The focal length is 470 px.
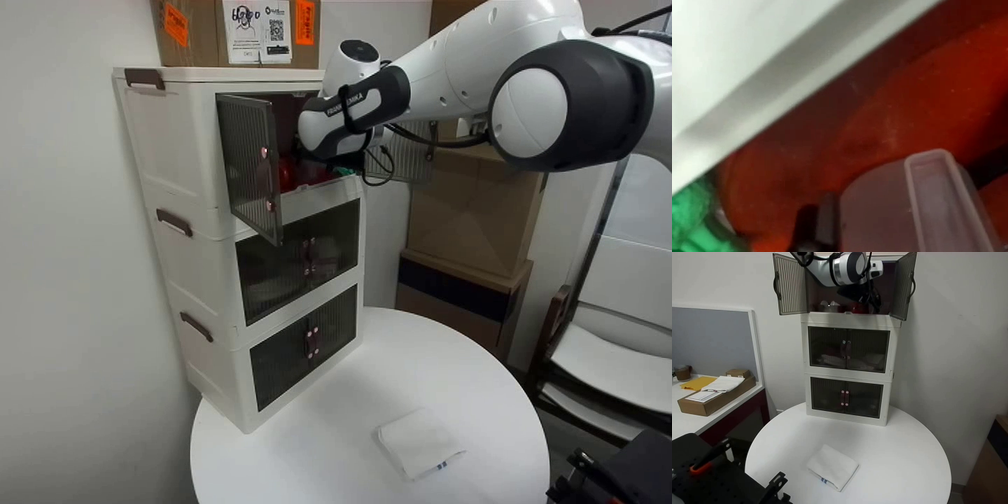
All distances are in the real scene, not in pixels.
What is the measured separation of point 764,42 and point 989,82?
97 mm

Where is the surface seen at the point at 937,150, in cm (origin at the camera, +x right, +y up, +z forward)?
(4.2, -1.0, 20.1)

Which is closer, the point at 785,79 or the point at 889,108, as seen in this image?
the point at 785,79

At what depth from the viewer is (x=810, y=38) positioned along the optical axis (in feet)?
0.347

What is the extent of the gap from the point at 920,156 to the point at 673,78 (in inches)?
4.11

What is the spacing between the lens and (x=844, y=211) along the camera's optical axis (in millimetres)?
207

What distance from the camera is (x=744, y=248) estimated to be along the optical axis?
19.4 centimetres

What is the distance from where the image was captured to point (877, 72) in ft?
0.521

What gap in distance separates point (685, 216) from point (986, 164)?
0.137m

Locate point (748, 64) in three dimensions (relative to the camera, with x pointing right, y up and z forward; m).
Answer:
(-0.022, 0.014, 0.114)

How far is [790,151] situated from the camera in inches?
7.05

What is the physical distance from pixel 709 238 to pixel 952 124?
0.349ft

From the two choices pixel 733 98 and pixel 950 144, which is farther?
pixel 950 144

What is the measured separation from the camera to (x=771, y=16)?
113 mm

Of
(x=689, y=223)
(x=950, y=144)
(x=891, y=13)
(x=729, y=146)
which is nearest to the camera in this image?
(x=891, y=13)

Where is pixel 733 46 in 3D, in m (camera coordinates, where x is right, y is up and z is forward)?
(-0.026, 0.019, 0.120)

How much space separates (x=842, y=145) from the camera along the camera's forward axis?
0.190 meters

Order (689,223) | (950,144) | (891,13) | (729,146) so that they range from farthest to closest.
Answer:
(950,144) > (689,223) > (729,146) > (891,13)

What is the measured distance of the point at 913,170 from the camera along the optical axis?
0.193 meters

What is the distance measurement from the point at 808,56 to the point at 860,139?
0.278 feet

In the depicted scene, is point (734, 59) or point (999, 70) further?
point (999, 70)

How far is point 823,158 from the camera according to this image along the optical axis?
0.193 m
